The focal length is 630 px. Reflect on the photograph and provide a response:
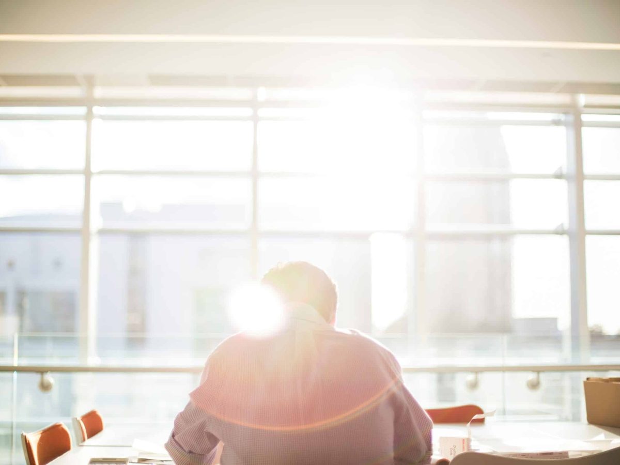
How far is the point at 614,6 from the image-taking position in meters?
4.23

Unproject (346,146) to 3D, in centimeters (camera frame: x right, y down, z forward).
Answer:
(39, -93, 682)

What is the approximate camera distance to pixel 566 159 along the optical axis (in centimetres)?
689

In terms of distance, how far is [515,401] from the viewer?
15.8ft

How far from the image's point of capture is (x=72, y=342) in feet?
16.9

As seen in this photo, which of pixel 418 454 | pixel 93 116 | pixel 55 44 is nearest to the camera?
pixel 418 454

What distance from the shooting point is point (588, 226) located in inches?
267

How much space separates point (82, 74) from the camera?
18.9ft

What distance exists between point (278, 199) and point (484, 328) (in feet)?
8.74

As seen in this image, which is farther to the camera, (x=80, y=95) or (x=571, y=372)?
(x=80, y=95)

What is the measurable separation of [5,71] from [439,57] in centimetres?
355

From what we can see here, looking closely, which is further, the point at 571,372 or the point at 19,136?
the point at 19,136

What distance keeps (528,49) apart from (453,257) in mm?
2626

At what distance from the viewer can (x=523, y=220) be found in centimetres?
684

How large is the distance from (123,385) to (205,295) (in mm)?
2025

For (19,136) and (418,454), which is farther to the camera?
(19,136)

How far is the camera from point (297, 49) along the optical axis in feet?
16.0

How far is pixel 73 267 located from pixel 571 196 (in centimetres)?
537

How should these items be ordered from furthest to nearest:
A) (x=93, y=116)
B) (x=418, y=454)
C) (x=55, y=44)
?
1. (x=93, y=116)
2. (x=55, y=44)
3. (x=418, y=454)

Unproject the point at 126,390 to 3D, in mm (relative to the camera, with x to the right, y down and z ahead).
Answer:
(-1429, 1231, 4914)

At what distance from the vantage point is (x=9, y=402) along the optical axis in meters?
4.62

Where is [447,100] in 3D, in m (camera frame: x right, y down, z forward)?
(1.49, -1.43, 6.83)

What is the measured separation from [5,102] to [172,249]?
2356mm
